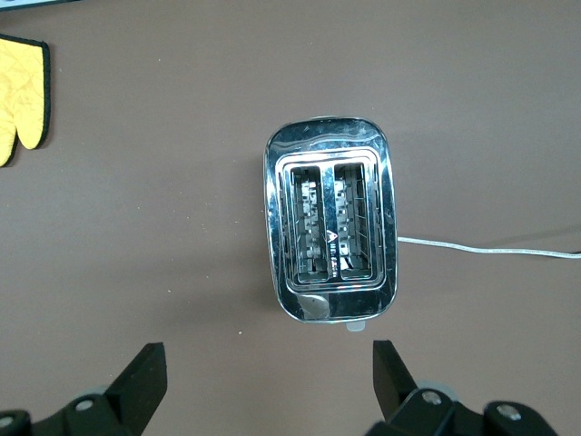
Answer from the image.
How far should you strafe to line up with the toaster (cm)? Format: JSON Use signs: + is left.
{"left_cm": -6}
What's the along-axis gap between the gripper tips and the toaster (cm)? Format: JSON
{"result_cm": 26}
